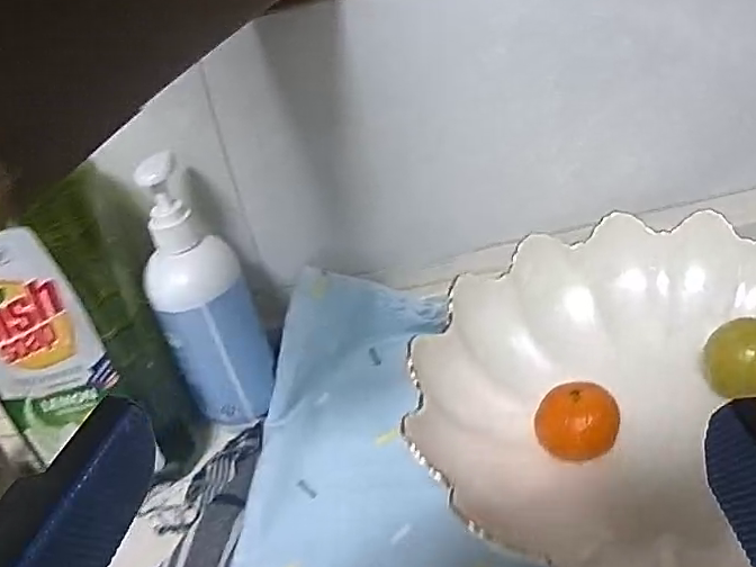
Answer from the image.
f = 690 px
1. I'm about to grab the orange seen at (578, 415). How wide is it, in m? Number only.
0.046
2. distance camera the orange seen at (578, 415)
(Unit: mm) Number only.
346
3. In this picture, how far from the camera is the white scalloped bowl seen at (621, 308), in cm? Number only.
44.0
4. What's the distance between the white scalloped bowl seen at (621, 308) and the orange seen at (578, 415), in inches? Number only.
4.5
